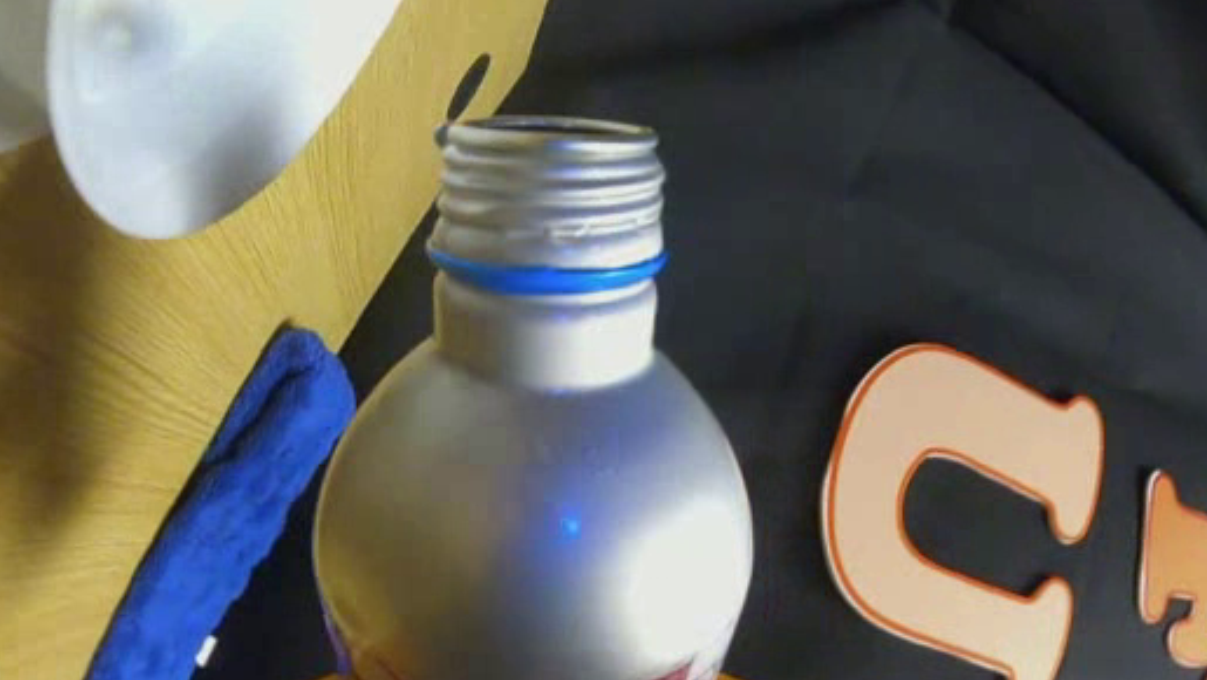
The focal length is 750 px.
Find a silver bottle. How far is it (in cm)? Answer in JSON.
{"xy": [533, 500], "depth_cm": 8.2}
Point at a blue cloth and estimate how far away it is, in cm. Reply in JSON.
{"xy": [282, 423], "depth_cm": 30.8}
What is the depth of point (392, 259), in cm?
49.3
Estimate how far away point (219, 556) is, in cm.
32.8
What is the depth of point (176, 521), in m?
0.285
